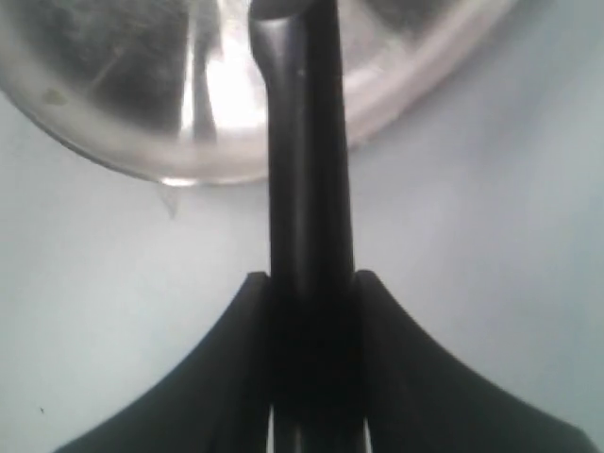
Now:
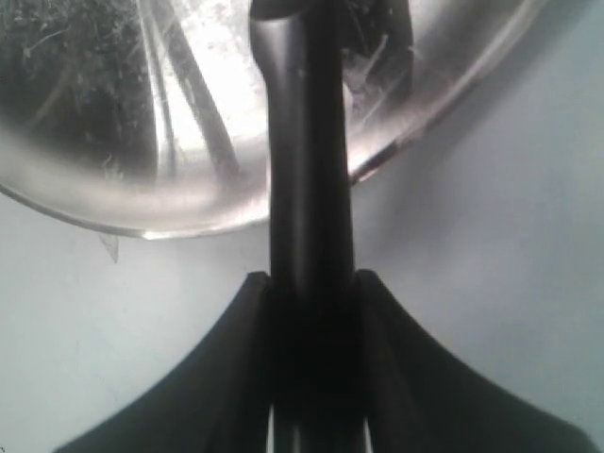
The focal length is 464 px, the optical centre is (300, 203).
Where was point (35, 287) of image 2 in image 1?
[99, 245]
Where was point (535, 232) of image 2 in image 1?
[517, 169]
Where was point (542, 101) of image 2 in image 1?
[519, 70]
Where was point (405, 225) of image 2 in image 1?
[419, 170]
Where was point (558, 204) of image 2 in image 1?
[533, 146]
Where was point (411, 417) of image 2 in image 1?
on the gripper
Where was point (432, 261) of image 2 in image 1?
[440, 198]
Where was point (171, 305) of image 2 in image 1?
[223, 251]
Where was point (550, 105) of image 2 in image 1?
[525, 73]
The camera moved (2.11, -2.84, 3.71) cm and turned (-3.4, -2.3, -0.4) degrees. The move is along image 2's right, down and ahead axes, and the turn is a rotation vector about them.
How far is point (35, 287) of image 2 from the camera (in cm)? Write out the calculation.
Same point in image 1: (99, 245)
Lens distortion: small
With the camera's turn undone = (99, 245) rotated by (3.4, 2.3, 0.4) degrees = (121, 216)
Shift in x = 121 - 35 = 86 px
Pixels from centre = 121 - 300 = -179 px
Depth = (focal length * move right - pixels from centre * move ahead) / shift = (464 * 2.11 - (-179) * 3.71) / 86 = (979.04 - (-664.09)) / 86 = 1643.13 / 86 = 19.1 cm
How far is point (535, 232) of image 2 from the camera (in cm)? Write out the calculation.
Same point in image 1: (517, 169)
Lens distortion: small
With the camera's turn undone = (517, 169) rotated by (3.4, 2.3, 0.4) degrees = (542, 142)
Shift in y = 142 - 232 = -90 px
Pixels from centre = 142 - 203 = -61 px
Depth = (focal length * move down - pixels from centre * move ahead) / shift = (464 * (-2.84) - (-61) * 3.71) / (-90) = (-1317.76 - (-226.31)) / (-90) = -1091.45 / (-90) = 12.1 cm
